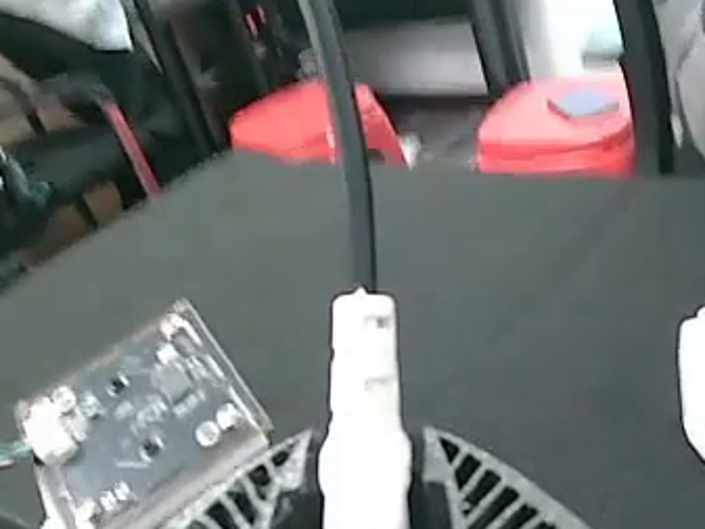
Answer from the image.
Depth reading at the point at (620, 435), in mm?

About 339 millimetres.

From the camera, how far is the point at (13, 352), in mm?

About 538 millimetres.

The point at (84, 283) vs the point at (662, 237): is the first one nearer the camera? Reply YES or NO.

NO.

